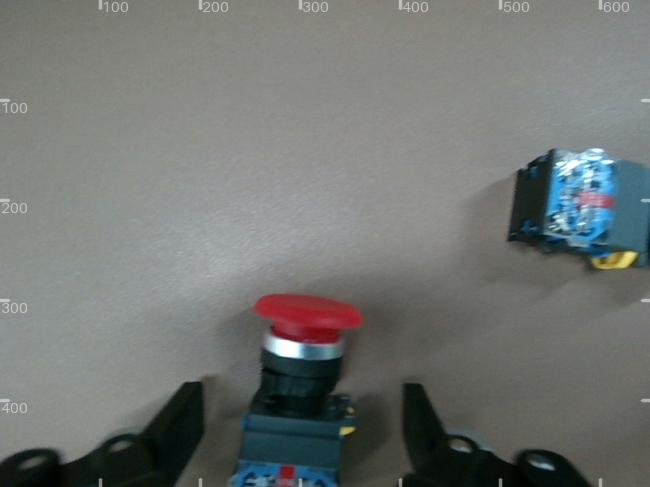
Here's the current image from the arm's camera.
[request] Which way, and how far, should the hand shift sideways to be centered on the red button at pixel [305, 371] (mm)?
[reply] Close to 3mm to the right.
